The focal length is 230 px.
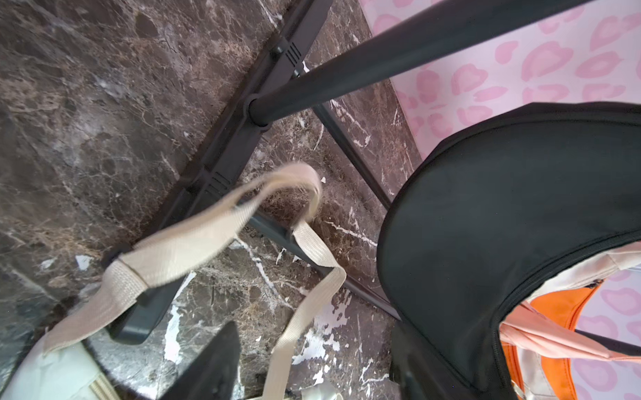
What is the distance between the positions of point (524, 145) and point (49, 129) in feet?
0.995

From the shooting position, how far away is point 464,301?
0.223m

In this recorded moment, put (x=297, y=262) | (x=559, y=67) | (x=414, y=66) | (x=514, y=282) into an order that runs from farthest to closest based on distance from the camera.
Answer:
(x=559, y=67), (x=297, y=262), (x=514, y=282), (x=414, y=66)

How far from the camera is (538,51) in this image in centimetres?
40.2

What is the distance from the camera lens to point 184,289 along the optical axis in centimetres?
20.6

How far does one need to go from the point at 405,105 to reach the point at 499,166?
1.501 feet

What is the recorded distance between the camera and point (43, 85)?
0.144 meters

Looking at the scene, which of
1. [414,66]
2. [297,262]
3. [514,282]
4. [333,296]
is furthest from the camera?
[333,296]

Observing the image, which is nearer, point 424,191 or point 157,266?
point 157,266

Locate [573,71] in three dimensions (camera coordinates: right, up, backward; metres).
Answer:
(0.429, 0.204, -0.407)

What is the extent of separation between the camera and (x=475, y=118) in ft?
1.748

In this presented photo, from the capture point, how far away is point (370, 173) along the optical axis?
0.372 meters

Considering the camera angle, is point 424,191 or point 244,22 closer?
point 424,191

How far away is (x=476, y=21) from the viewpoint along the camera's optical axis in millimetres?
98

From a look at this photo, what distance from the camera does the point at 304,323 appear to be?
0.312 meters

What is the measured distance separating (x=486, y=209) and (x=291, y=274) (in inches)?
8.58

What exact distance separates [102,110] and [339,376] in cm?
43.7

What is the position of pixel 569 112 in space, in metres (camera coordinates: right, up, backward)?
(0.145, 0.047, -0.139)

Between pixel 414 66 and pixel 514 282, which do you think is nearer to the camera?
pixel 414 66

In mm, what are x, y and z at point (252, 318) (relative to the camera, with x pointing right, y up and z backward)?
(-76, -123, -256)

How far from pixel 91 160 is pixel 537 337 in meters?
0.447

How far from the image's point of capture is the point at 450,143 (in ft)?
0.543

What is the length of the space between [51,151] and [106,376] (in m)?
0.155
